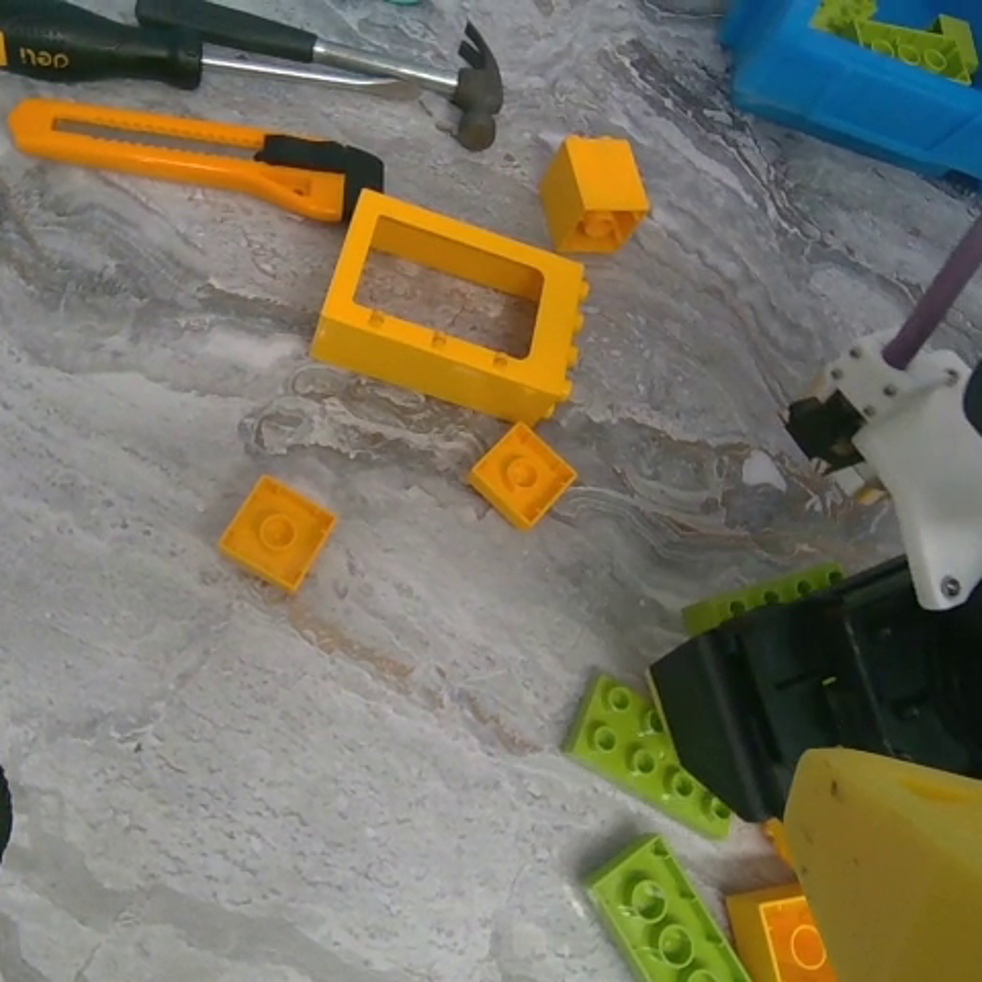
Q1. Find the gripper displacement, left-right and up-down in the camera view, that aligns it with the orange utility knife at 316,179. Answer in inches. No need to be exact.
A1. Left: 1 in, then up: 2 in.

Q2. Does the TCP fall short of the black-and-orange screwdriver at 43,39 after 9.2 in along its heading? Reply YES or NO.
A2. YES.

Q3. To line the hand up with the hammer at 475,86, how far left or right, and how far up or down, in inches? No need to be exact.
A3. Right: 2 in, then up: 3 in.

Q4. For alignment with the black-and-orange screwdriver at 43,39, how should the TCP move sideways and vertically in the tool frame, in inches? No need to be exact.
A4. Left: 6 in, then up: 4 in.

